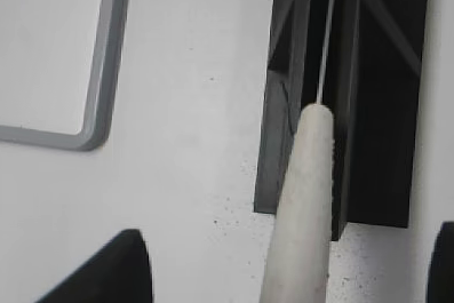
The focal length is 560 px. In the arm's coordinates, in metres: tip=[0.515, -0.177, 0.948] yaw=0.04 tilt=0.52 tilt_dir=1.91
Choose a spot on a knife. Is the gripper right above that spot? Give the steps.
Knife: pixel (293, 279)
Where the gripper would land: (304, 259)
Error right in the picture ≈ -0.003 m
Error up in the picture ≈ -0.005 m
Picture right, in the arm's axes = (cos(yaw), sin(yaw)) = (cos(0.04), sin(0.04)) = (0.999, 0.040)
Picture up, in the arm's axes = (-sin(yaw), cos(yaw)) = (-0.040, 0.999)
Move = error right × picture right + error up × picture up = -0.003 × (0.999, 0.040) + (-0.005) × (-0.040, 0.999) = (-0.003, -0.005) m
New position = tip + move = (0.515, -0.177) + (-0.003, -0.005) = (0.512, -0.182) m
Distance to move = √((-0.003)² + (-0.005)²) = 0.006 m
Lined up (within 0.02 m)? 0.006 < 0.02, so yes
